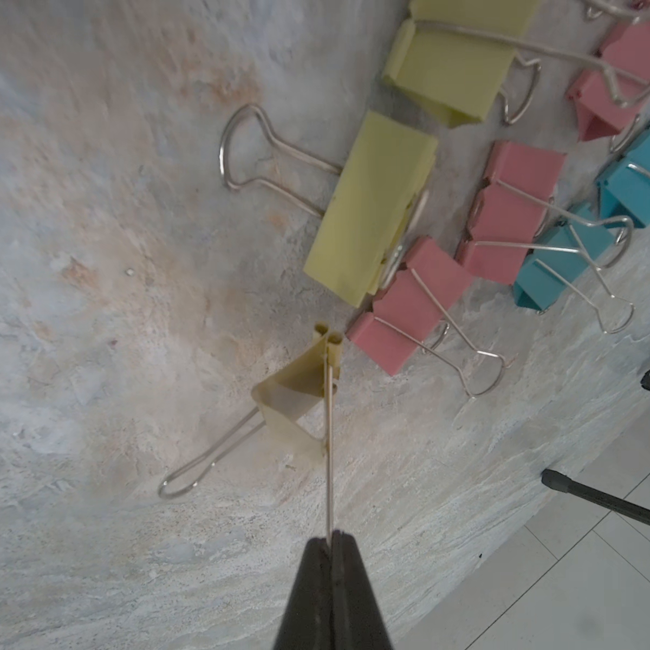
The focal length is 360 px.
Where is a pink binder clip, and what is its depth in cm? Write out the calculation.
Location: (522, 170)
Edge pixels: (475, 199), (542, 222)
Size in pixels = sqrt((542 - 475)^2 + (222 - 199)^2) = 71 px
Actual size ≈ 2.9 cm
Depth = focal length * actual size / size in pixels = 360 * 2.9 / 71 = 14.7 cm
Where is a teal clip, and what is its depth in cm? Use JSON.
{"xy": [631, 195], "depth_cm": 18.6}
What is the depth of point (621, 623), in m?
0.44
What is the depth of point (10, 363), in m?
0.10
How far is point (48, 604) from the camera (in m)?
0.15
